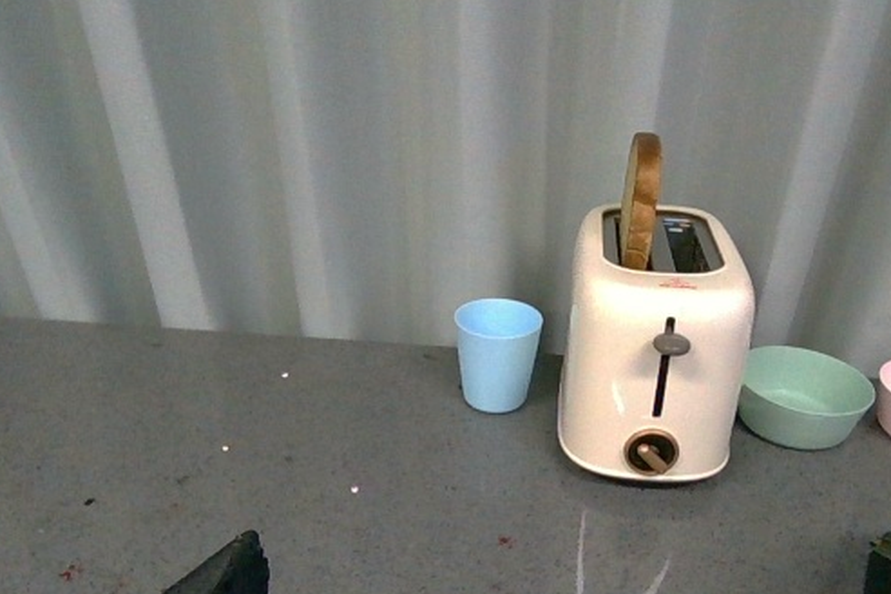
the toaster measured width: 12.5 cm
